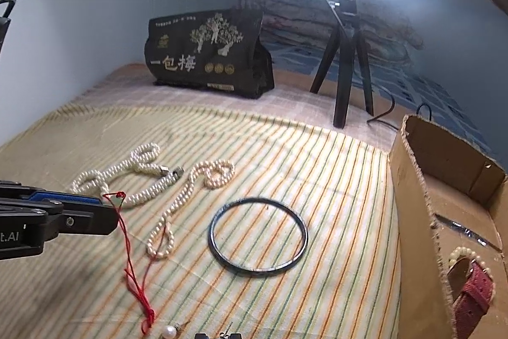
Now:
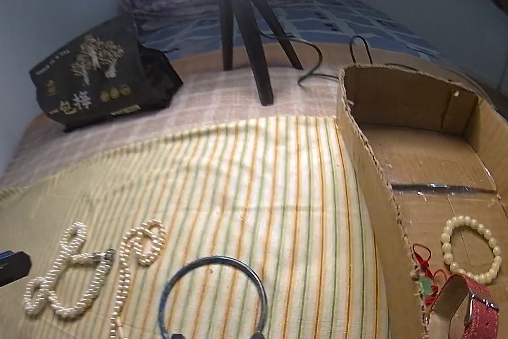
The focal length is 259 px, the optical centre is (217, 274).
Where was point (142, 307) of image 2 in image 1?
[196, 215]
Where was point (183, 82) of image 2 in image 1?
[274, 87]
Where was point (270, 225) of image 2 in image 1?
[321, 197]
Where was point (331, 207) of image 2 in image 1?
[371, 203]
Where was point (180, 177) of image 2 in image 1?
[258, 144]
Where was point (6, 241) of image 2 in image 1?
[67, 142]
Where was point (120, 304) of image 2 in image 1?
[176, 207]
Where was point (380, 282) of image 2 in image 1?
[398, 264]
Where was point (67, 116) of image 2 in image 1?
[165, 71]
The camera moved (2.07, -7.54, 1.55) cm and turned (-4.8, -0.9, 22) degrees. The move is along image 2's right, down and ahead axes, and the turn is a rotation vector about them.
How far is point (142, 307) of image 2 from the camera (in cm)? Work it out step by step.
Same point in image 1: (196, 215)
Lens distortion: small
Corrected for the turn = (196, 215) rotated by (4.8, 0.9, -22) degrees = (174, 204)
Disparity in y = 204 - 307 = -103 px
Pixels from centre = 204 - 274 = -70 px
Depth = (focal length * move down - pixels from centre * move ahead) / disparity = (259 * (-7.54) - (-70) * 1.55) / (-103) = (-1952.86 - (-108.5)) / (-103) = -1844.36 / (-103) = 17.9 cm
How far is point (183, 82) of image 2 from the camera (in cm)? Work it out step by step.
Same point in image 1: (274, 87)
Lens distortion: too large to triangulate
Depth by eye ≈ 30.1 cm
